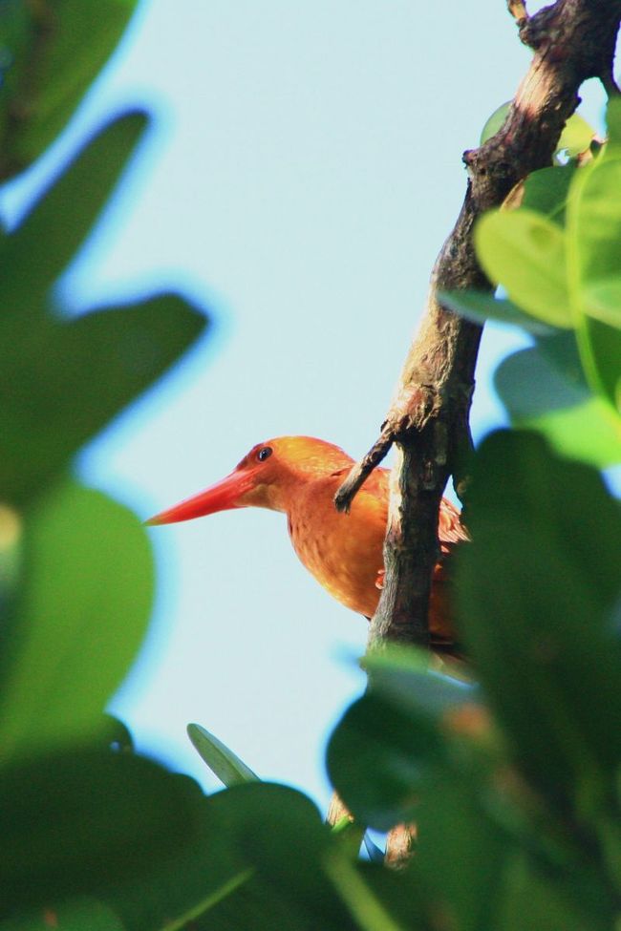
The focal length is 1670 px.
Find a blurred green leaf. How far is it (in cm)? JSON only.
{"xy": [382, 760], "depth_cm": 70.6}
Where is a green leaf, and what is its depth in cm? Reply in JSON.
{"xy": [526, 262], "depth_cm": 71.3}
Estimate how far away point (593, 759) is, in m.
0.672
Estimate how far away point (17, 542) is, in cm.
65.5
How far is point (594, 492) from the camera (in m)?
0.690
